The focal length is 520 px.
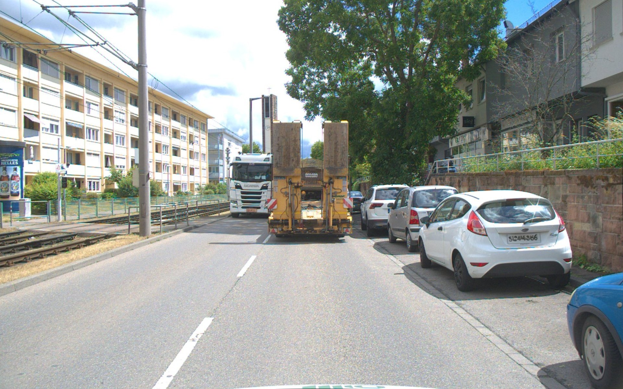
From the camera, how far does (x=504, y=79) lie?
24758 millimetres

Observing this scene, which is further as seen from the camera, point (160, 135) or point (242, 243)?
point (160, 135)

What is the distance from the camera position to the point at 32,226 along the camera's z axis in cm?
2471

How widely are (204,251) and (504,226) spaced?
8.26m

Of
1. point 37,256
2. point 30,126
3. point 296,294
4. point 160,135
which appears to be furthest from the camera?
point 160,135

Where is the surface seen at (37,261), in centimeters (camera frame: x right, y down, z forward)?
(-697, 166, 1308)

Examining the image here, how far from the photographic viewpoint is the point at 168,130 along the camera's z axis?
78.7 meters

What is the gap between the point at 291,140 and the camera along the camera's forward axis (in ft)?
50.0

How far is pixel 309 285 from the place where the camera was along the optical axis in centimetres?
855

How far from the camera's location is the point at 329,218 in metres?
15.4

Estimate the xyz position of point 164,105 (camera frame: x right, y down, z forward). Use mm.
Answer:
(-22150, -11982, 76444)

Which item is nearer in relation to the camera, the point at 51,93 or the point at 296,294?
the point at 296,294

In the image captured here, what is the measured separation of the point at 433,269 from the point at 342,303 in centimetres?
360

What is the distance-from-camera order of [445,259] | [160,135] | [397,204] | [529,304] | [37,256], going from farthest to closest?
1. [160,135]
2. [397,204]
3. [37,256]
4. [445,259]
5. [529,304]

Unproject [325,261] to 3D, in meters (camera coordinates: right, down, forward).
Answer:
(0.20, 1.48, 11.57)

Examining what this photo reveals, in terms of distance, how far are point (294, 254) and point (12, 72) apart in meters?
41.8

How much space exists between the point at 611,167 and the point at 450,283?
311cm

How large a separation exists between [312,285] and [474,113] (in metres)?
23.0

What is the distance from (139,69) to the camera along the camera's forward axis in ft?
54.9

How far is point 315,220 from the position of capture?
1554cm

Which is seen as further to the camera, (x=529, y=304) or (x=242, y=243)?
(x=242, y=243)

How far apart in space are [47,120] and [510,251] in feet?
167

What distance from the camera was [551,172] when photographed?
10276 millimetres
